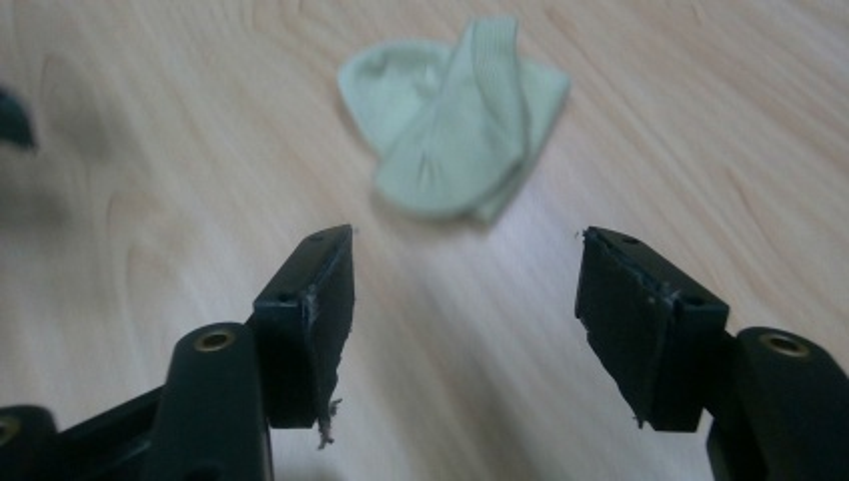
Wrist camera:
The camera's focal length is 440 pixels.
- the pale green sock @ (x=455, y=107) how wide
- 0.088 meters
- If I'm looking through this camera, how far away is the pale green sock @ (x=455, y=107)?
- 0.181 meters
